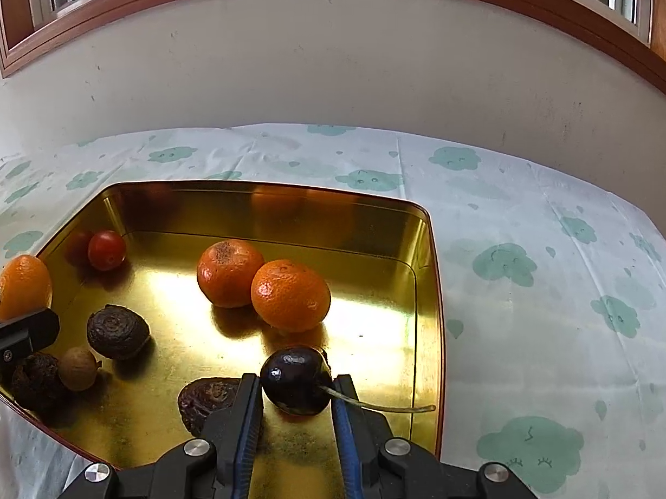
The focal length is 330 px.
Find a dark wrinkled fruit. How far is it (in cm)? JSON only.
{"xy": [206, 400], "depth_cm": 13.3}
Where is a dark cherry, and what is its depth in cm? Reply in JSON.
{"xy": [296, 379], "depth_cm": 11.0}
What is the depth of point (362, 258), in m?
0.224
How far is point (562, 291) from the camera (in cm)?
20.0
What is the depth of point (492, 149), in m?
0.449
